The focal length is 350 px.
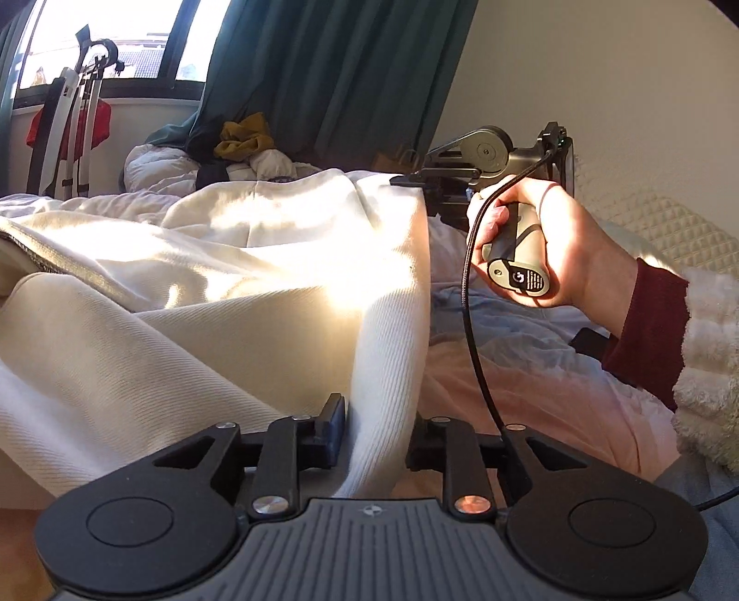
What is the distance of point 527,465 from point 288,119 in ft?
5.92

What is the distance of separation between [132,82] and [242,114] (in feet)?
2.06

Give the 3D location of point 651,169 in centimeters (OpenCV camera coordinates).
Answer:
(118.1, -66.2, 101.8)

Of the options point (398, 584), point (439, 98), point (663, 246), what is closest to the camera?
point (398, 584)

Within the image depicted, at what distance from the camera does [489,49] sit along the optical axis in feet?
5.03

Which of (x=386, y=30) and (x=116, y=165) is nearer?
(x=116, y=165)

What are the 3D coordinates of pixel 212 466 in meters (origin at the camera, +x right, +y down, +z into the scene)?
(-0.039, 0.034, 0.072)

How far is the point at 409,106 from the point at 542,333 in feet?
6.04

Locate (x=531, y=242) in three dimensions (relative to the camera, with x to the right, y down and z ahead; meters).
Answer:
(0.114, -0.060, 0.232)

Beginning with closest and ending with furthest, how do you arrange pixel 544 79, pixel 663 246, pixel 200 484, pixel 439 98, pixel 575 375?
1. pixel 200 484
2. pixel 575 375
3. pixel 663 246
4. pixel 544 79
5. pixel 439 98

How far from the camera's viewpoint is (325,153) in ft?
5.50

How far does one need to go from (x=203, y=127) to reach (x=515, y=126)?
152.8cm

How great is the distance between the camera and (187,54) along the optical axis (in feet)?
3.67

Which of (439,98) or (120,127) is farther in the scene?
(439,98)

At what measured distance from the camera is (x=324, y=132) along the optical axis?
160.2 cm

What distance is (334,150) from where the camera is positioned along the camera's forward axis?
1.70 metres

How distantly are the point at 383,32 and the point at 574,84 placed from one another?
1060 mm

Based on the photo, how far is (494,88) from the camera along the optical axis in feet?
5.19

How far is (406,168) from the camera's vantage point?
5.566 ft

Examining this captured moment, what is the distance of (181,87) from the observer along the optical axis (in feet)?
3.86

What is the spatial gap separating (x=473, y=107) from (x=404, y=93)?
420mm

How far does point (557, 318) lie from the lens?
609 mm

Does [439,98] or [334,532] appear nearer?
[334,532]
